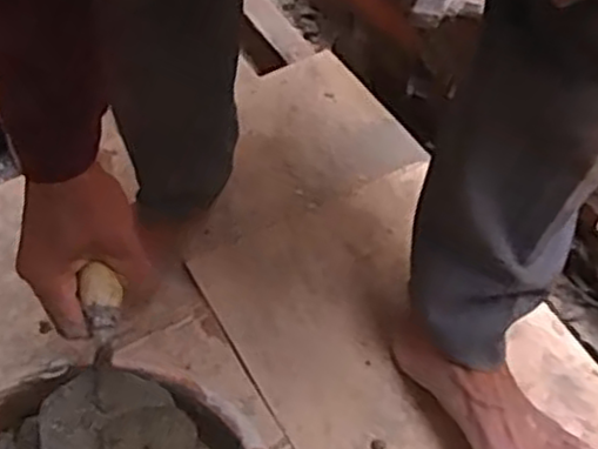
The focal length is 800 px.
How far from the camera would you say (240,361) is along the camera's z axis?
0.764 m

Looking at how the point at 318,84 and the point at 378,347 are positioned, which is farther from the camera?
the point at 318,84

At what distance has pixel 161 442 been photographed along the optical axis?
484 millimetres

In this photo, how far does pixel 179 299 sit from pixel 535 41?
401 mm

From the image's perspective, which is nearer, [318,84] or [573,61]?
[573,61]

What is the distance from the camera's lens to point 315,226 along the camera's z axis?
862 mm

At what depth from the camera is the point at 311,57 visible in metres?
1.021

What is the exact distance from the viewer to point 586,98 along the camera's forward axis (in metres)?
0.543

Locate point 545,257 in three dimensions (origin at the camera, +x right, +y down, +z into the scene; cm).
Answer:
(18.5, 2.8, 67.4)

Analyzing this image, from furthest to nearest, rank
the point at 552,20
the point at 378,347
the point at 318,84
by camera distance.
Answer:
the point at 318,84 > the point at 378,347 > the point at 552,20

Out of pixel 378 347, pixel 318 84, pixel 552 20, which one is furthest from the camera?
pixel 318 84

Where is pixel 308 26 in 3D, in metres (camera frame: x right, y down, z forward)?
(0.006, -0.260, 1.106)

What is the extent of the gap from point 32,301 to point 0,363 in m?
0.074

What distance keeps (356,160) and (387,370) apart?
0.247 m

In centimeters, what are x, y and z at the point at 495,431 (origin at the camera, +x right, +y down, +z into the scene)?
(15.5, 17.0, 68.9)

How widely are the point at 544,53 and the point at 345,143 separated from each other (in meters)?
0.407

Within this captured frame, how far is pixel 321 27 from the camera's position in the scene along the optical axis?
3.568 feet

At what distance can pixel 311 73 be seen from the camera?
1004mm

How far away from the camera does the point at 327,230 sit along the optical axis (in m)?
0.861

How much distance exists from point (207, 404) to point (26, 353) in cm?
26.0

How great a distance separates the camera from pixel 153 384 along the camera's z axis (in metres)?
0.527

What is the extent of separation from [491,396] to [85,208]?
1.300 feet

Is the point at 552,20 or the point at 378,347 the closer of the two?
the point at 552,20
